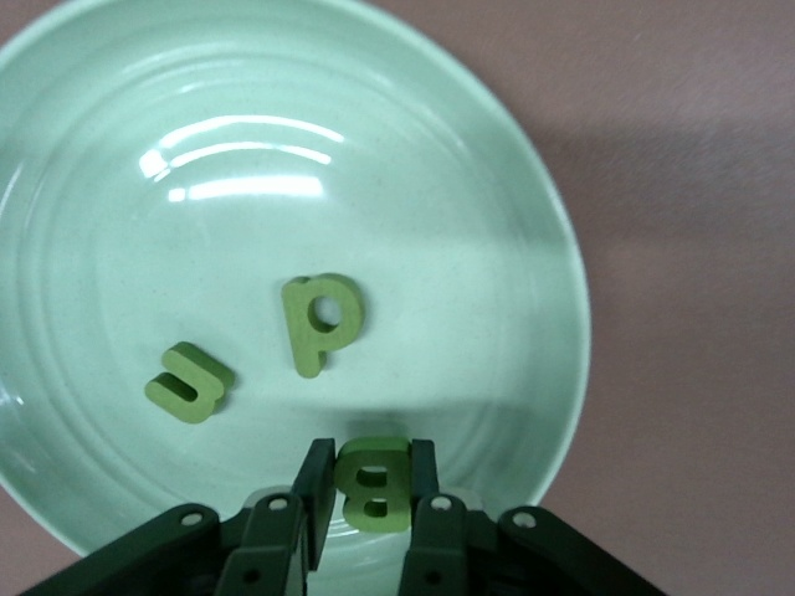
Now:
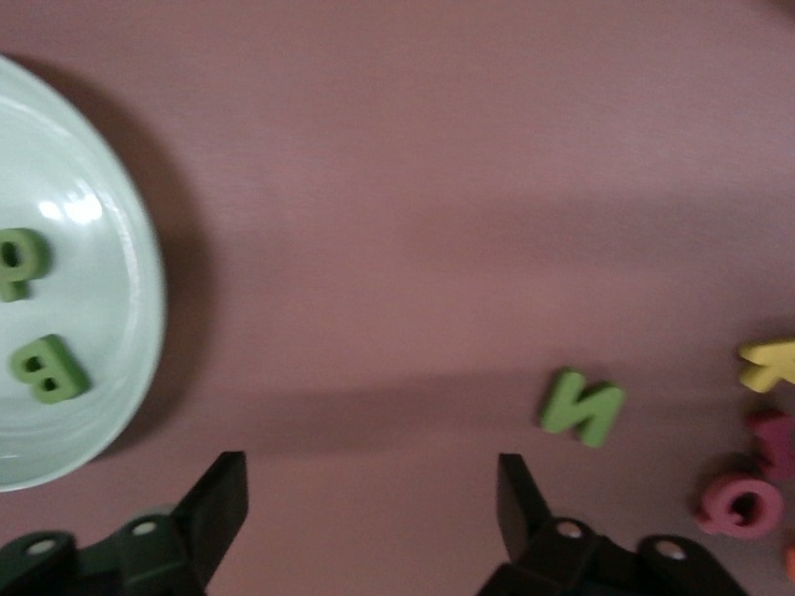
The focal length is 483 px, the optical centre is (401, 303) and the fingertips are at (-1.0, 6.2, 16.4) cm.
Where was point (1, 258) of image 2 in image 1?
[311, 321]
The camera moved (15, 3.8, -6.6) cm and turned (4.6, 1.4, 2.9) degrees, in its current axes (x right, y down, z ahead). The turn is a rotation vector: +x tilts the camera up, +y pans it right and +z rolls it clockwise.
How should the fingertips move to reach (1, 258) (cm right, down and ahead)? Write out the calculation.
Same point in image 1: (311, 321)
Lens distortion: small
Corrected for the turn = (311, 321) rotated by (-4.6, -1.4, -2.9) degrees = (300, 365)
Disparity in x = 300 - 1 = 299 px
Pixels from centre = 300 - 401 = -101 px
Depth = (focal length * move right - pixels from centre * move ahead) / disparity = (483 * 15 - (-101) * (-6.6)) / 299 = (7245 - 666.6) / 299 = 6578.4 / 299 = 22.0 cm
Right of the camera ~ -18.4 cm
Down from the camera ~ -2.1 cm
Offset = (right, down, depth) - fingertips = (-18.4, -2.1, 22.0) - (-1.0, 6.2, 16.4) = (-17.4, -8.3, 5.6) cm
Between the fingers? no
